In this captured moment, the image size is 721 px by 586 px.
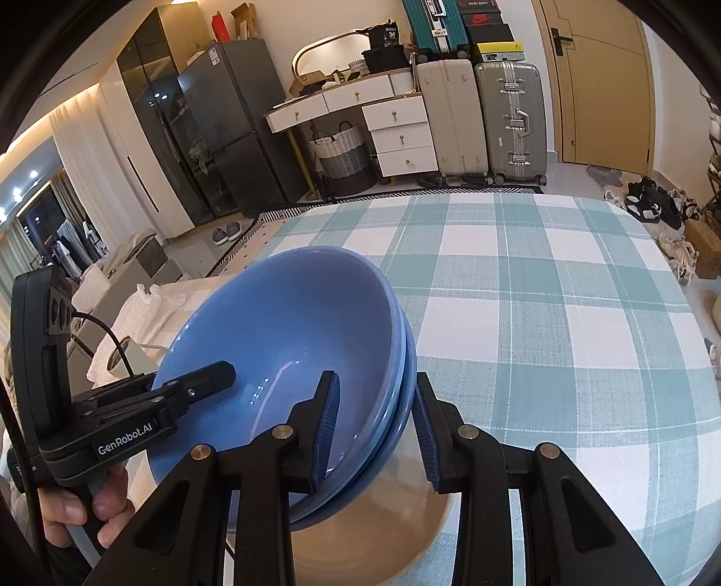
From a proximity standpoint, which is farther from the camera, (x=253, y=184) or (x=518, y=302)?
(x=253, y=184)

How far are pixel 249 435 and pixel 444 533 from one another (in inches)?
6.09

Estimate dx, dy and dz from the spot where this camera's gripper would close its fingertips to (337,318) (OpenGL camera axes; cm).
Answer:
(-2.5, 3.2, -5.2)

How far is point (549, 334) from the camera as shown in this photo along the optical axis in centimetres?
21.4

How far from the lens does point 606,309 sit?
20.7 cm

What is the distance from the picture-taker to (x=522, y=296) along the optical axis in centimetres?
25.2

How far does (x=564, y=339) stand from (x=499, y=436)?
0.358ft

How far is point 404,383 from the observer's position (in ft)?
0.34

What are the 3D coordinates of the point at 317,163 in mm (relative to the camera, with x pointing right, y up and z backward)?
(-421, 1111, -1816)

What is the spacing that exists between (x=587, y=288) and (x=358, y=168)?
1.66 metres

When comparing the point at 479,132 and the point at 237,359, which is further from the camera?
the point at 479,132

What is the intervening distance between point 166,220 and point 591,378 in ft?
11.32

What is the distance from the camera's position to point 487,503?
0.05 metres

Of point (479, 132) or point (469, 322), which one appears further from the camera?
point (479, 132)

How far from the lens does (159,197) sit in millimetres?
2065

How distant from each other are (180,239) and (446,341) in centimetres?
335.9

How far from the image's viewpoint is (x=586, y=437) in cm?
14.5

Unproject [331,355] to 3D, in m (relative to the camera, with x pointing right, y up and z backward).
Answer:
(-0.029, -0.029, -0.187)

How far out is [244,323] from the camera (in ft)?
0.67

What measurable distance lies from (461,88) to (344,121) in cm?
97.0

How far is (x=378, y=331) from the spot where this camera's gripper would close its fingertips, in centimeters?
3.2

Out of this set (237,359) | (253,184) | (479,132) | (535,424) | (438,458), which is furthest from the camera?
(253,184)

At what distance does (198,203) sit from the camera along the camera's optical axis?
6.872 ft

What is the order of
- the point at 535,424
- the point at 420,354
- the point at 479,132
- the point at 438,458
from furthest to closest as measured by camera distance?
the point at 479,132 > the point at 420,354 > the point at 535,424 > the point at 438,458

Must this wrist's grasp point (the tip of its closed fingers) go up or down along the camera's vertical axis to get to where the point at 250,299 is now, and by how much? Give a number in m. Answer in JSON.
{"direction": "up", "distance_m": 0.047}

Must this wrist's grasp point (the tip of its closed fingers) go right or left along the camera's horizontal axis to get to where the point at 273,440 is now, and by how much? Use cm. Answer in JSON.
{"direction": "left", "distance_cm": 3.1}

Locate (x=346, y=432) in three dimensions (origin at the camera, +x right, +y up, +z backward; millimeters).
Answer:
(-16, -70, -150)
